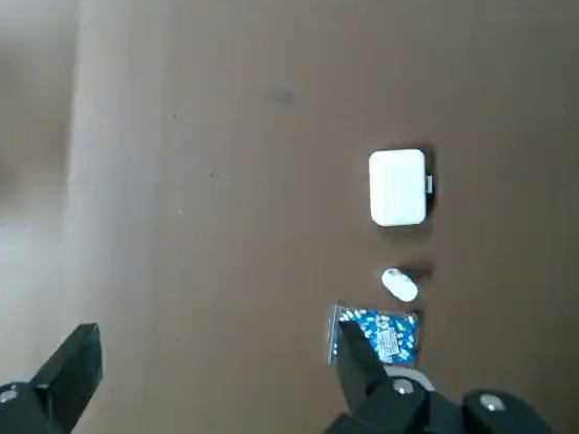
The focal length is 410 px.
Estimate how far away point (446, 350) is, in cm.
63.8
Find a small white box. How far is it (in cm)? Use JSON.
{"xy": [397, 177], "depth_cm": 57.3}
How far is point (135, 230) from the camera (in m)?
0.608
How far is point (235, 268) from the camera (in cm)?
61.7
